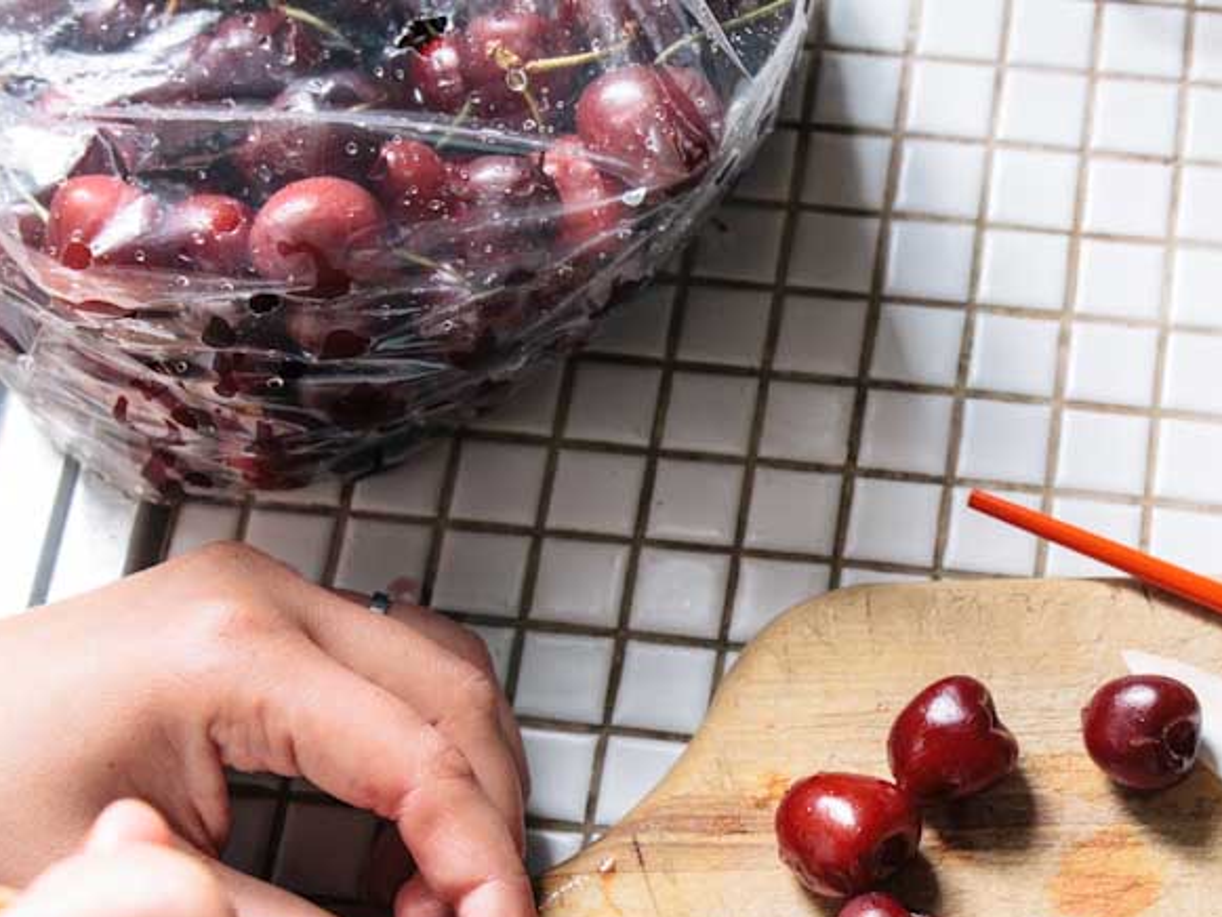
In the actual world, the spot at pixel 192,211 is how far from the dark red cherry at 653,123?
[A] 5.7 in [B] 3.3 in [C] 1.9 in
B

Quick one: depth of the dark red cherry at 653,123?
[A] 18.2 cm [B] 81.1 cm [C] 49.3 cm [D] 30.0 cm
C

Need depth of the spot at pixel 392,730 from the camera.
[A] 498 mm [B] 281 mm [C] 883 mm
A

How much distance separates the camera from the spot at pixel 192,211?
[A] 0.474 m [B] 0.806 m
A

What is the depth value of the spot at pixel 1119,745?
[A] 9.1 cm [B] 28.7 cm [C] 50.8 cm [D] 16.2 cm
C

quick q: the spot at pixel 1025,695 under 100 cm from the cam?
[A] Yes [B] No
A

